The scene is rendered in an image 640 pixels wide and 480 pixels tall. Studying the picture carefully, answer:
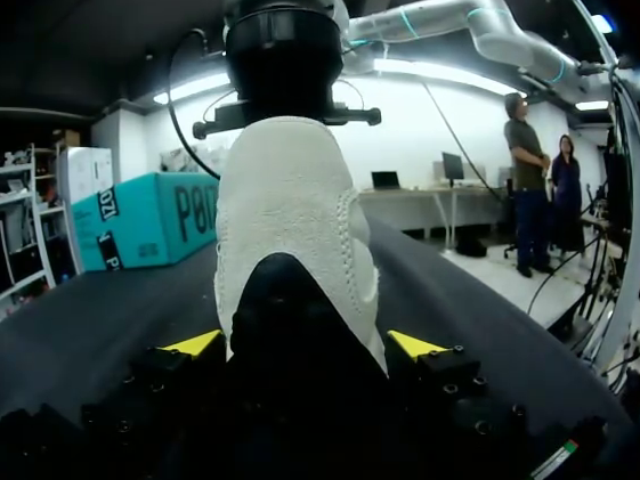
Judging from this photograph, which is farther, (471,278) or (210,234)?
(210,234)

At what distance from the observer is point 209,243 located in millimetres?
483

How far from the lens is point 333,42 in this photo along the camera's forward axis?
109 millimetres

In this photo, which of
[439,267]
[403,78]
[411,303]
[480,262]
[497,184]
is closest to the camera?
[411,303]

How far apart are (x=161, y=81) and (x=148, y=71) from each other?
36.3 centimetres

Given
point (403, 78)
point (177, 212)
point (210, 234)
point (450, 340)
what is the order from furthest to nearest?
1. point (403, 78)
2. point (210, 234)
3. point (177, 212)
4. point (450, 340)

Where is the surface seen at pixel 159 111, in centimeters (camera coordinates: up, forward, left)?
(213.4, 284.6, 255.4)

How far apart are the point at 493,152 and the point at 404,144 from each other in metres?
1.71

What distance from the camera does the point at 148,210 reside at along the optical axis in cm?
31.6

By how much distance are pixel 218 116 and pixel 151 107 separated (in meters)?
4.30

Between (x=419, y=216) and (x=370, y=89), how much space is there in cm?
195.8

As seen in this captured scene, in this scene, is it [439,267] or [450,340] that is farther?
[439,267]

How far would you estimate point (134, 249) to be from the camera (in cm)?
33.0

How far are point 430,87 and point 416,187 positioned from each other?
173.0 centimetres

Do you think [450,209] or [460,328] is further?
[450,209]

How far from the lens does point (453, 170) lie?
276.8 centimetres

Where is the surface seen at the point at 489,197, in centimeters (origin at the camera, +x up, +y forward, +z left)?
(69.9, 313.6, -273.9)

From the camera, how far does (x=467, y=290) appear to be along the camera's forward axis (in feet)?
0.62

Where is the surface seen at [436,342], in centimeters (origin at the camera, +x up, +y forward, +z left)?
(-6.3, 12.9, -7.4)

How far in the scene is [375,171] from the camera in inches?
112.81

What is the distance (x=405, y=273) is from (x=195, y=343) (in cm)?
21.9

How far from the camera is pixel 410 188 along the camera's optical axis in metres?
2.69

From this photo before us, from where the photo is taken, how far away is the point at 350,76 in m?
2.82
